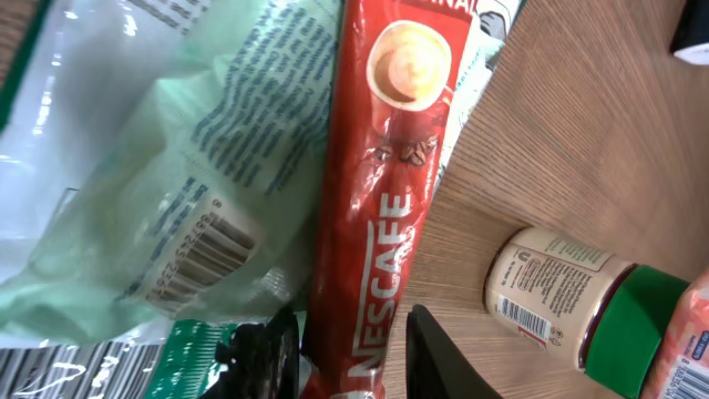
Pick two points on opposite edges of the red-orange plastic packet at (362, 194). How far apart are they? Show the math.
Real size ≈ 2.5 cm
Edges: (324, 189), (429, 204)
Size in pixels = √((429 − 324)² + (204 − 189)²) = 106 px
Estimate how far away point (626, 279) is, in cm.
17.0
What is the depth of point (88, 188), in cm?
8.6
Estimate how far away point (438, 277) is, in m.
0.19
